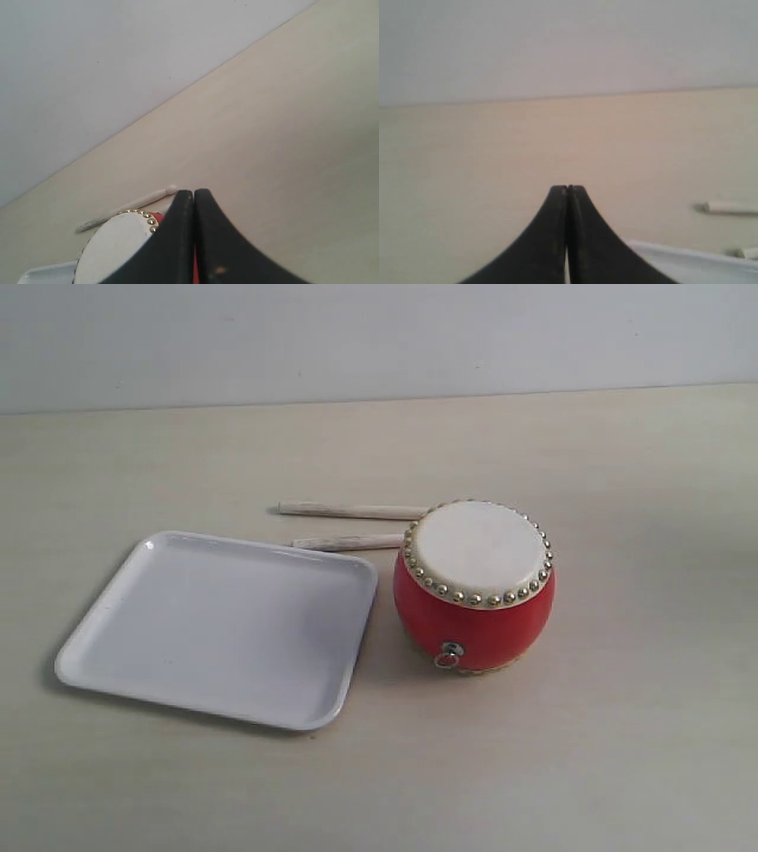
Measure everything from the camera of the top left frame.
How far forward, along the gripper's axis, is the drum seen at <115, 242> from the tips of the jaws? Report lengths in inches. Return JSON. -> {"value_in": 6.0}
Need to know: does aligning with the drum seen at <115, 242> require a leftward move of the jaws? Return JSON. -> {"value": true}
